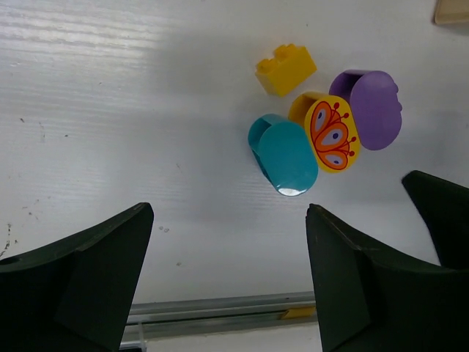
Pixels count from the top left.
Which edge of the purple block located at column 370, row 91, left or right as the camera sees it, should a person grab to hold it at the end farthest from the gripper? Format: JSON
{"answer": "right"}
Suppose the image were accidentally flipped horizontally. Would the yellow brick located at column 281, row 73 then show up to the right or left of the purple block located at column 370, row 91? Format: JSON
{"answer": "right"}
